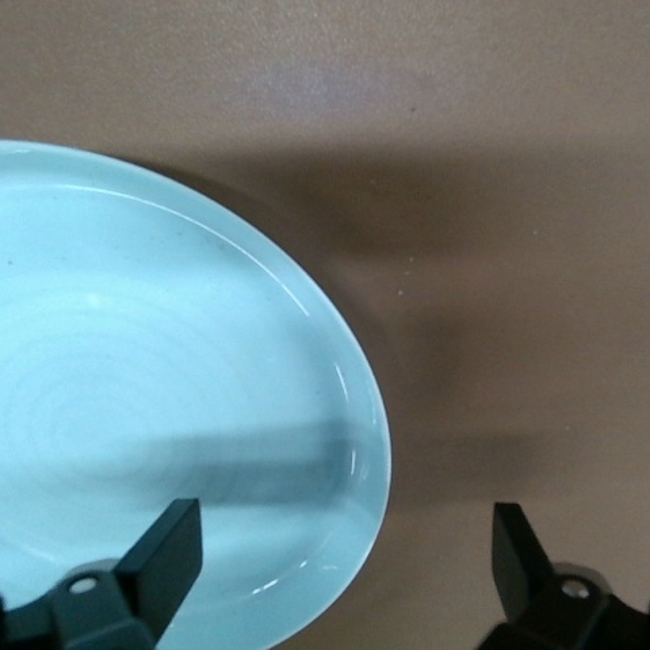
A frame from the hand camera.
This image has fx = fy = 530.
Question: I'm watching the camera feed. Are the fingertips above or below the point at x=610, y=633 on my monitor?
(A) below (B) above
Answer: (B)

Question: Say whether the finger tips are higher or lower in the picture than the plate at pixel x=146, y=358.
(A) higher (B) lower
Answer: (B)

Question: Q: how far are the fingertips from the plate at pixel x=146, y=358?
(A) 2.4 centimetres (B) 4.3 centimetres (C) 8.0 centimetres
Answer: (C)

